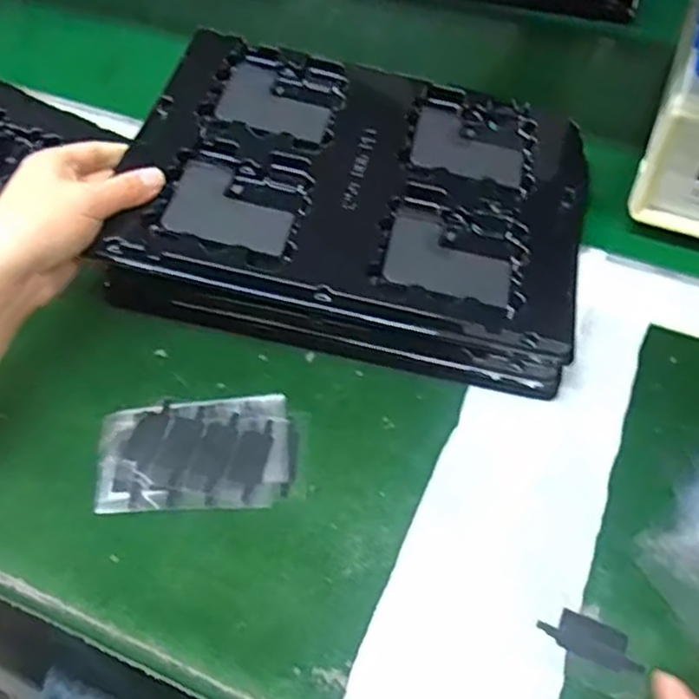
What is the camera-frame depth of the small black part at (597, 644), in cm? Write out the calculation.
Opposite edges: (537, 622), (644, 667)
Physical size across the line of sight ≈ 5.6 cm
Apparent size = sqrt((644 - 537)^2 + (667 - 622)^2) = 116 px
Focal length ≈ 680 px
Depth = focal length * physical size / apparent size = 680 * 5.6 / 116 = 32.8 cm
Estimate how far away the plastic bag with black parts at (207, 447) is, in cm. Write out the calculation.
Opposite edges: (98, 457), (296, 451)
Physical size across the line of sight ≈ 11.4 cm
Apparent size = sqrt((296 - 98)^2 + (457 - 451)^2) = 198 px
Depth = focal length * physical size / apparent size = 680 * 11.4 / 198 = 39.2 cm
